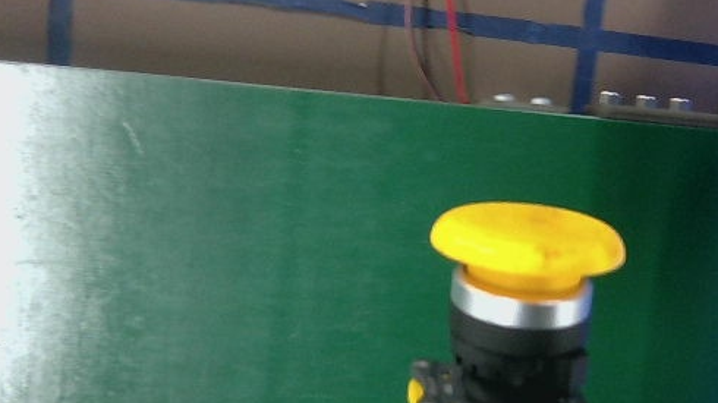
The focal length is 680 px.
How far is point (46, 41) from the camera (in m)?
0.30
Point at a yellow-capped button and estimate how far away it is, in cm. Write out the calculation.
Position in the image: (517, 249)
Edge pixels: (438, 250), (624, 250)
Size in pixels = 624 − 438 = 186 px
True size ≈ 4.1 cm
Depth = focal length × true size / size in pixels = 680 × 4.1 / 186 = 15.0 cm
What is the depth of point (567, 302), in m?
0.14
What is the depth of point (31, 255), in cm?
24.6
